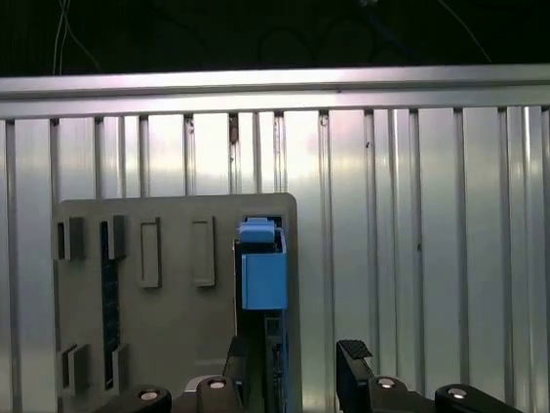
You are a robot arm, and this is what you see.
**Question:** If I'm looking through this camera, how far away is the plate at column 176, row 331?
**Answer:** 33.2 centimeters

**Question:** What is the Euclidean distance between the plate at column 176, row 331 and the point at column 403, row 186?
**Answer:** 23.5 centimeters

**Question:** Depth estimate for the disk at column 261, row 263, please.
**Answer:** 18.2 centimeters

**Question:** Give me the range from the camera to the point at column 121, row 134.
**Answer:** 34.3 centimeters

**Question:** Guess how far the point at column 412, row 258 is from the lens.
**Answer:** 34.5 centimeters

**Question:** is the point at column 167, row 329 more distant from the lens than the point at column 51, row 14
True or false?
**Answer:** false

**Question:** If you stretched a string from the point at column 167, row 329 straight to the disk at column 261, row 263, how long would it be?
**Answer:** 19.2 centimeters

**Question:** Measure how far the point at column 51, row 14 and the point at column 121, row 134 are from each other.
**Answer:** 113.0 centimeters

